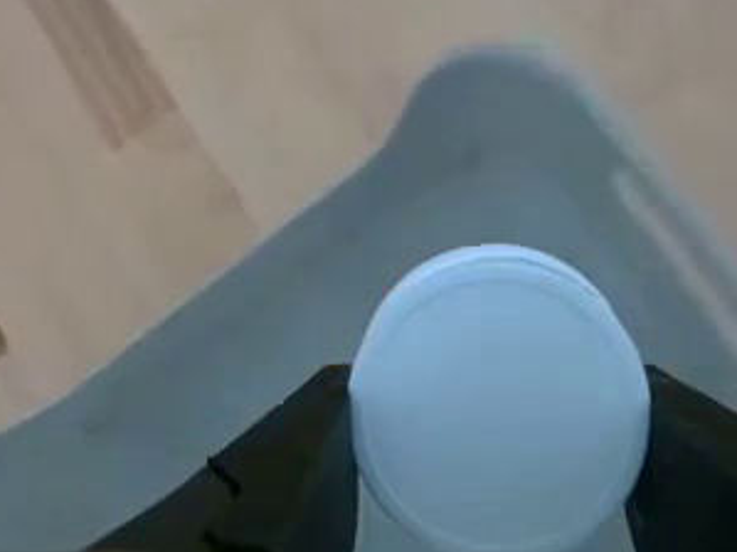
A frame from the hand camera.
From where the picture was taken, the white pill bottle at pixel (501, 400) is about 8.7 cm away.
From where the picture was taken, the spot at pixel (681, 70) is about 22.5 cm away.
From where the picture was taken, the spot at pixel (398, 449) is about 8.8 cm away.
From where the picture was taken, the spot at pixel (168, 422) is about 25.7 cm away.
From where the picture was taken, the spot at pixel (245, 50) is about 25.2 cm away.
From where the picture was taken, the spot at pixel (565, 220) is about 23.1 cm away.
